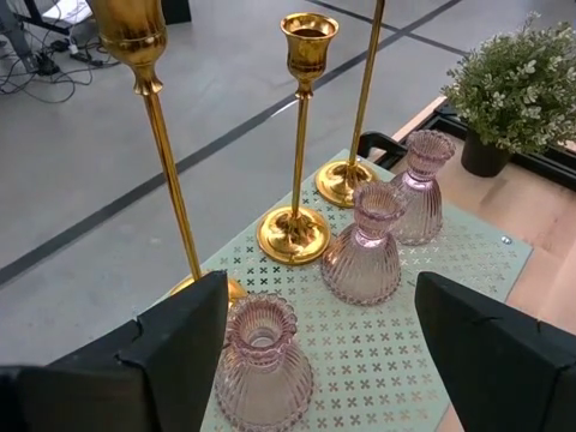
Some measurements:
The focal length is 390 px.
From the viewpoint of this photo, pixel (394,264) is 1.0 feet away.
From the viewpoint of this photo, pixel (141,34) is 0.5 feet away.
From the viewpoint of this photo, pixel (184,52) is 8.7 feet away.
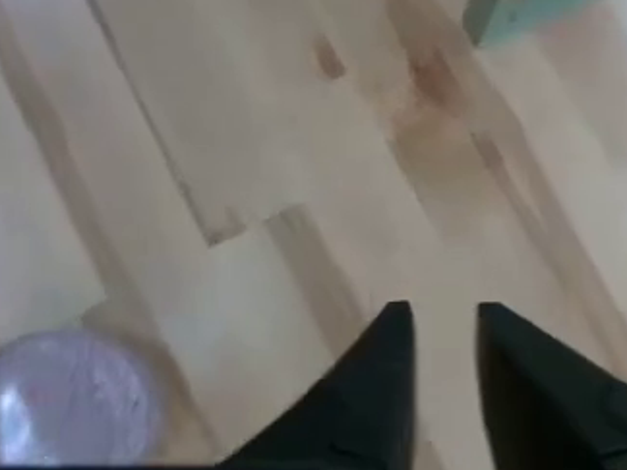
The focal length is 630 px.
From the viewpoint of this photo, pixel (477,227) is 0.9 feet away.
From the viewpoint of this photo, pixel (281,294) is 0.9 feet away.
From the viewpoint of this photo, pixel (469,124) is 0.9 feet away.
